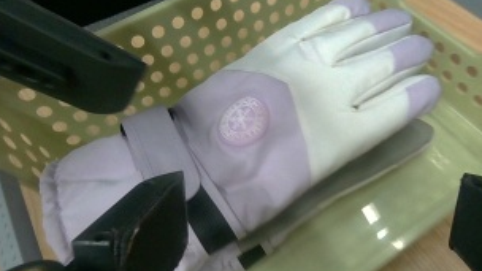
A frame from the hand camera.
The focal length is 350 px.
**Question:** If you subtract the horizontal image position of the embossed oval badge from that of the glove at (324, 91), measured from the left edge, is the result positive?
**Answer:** yes

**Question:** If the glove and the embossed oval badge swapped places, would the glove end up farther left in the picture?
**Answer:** yes

